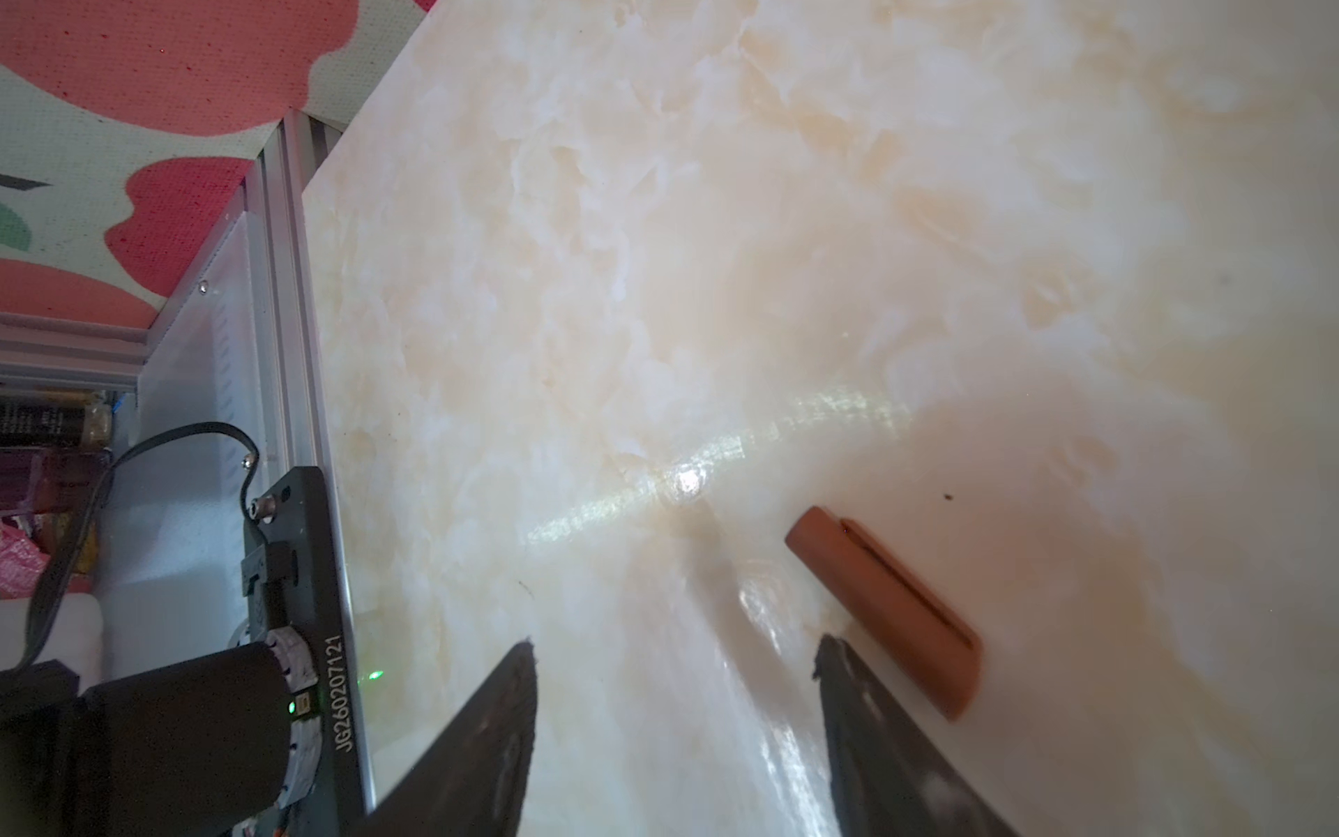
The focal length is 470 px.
Input: Am I right that the brown pen cap at pixel column 932, row 643 is wider than 3 centimetres?
Output: Nope.
